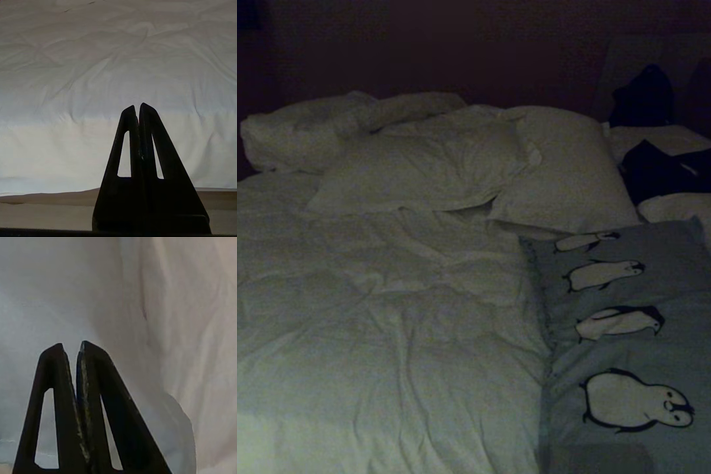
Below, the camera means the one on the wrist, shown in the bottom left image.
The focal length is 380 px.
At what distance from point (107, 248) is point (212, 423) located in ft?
0.43

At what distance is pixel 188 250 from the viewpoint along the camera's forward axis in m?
0.39

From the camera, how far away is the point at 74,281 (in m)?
0.20

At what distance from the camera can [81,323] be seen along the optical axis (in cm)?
18.1

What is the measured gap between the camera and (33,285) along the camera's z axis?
18.9 centimetres

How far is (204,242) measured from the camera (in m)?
0.38

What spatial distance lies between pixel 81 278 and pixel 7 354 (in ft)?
0.19

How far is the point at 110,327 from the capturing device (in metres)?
0.19

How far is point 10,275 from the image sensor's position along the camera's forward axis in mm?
189

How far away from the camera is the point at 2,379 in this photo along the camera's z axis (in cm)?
18.1

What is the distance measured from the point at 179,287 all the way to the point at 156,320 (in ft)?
0.12

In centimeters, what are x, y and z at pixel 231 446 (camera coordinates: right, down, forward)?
(7.0, 5.9, 26.1)

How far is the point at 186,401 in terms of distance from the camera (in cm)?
28.3

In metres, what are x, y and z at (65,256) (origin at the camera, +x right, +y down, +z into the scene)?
(-0.030, -0.054, 0.210)

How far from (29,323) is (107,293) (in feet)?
0.16

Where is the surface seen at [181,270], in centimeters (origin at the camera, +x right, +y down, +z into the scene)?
(5.7, -7.9, 38.1)

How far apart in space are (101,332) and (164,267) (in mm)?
245
